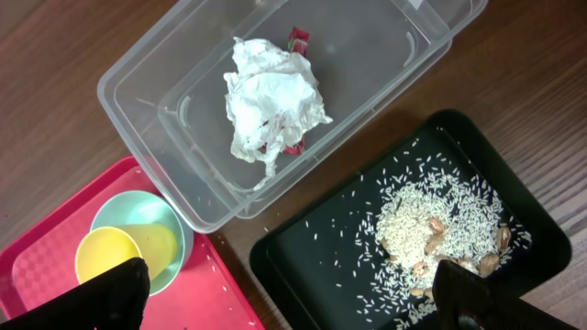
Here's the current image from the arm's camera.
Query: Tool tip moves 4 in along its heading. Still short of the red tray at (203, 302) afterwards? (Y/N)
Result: Y.
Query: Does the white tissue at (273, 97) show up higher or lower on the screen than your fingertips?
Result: Higher.
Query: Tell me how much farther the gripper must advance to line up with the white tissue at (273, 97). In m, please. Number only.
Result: 0.241
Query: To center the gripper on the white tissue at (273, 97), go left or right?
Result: left
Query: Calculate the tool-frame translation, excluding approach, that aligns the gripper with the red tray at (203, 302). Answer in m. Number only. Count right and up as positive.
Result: [-0.109, -0.236]
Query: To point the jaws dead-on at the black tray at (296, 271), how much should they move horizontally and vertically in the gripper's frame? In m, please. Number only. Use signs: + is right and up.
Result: [0.006, -0.190]
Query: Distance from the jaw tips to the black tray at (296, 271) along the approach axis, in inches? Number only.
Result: 7.6
